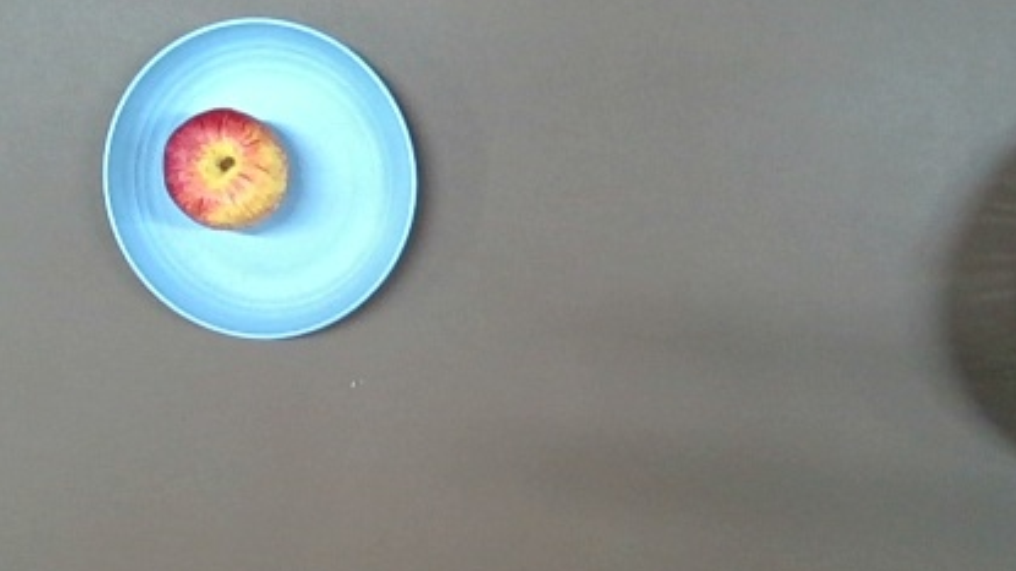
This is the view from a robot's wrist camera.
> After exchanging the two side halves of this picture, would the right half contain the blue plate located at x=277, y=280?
Yes
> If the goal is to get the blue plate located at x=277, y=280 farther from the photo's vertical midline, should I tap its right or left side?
Right
